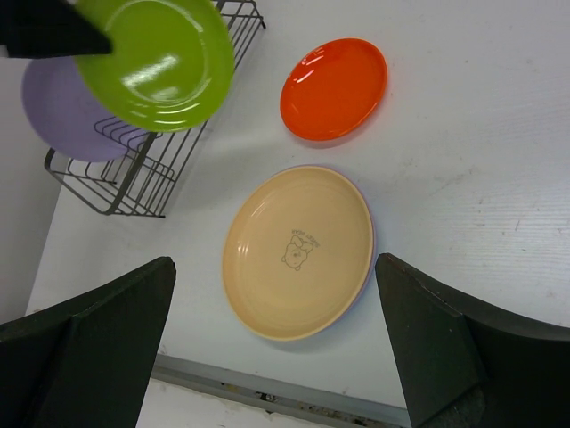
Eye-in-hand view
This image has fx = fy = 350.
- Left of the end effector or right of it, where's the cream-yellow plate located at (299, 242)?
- To center on the cream-yellow plate located at (299, 242), the arm must translate right.
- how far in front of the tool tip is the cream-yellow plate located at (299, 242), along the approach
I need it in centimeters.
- The approach depth from the fingertips to the cream-yellow plate located at (299, 242) is about 16.1 centimeters.
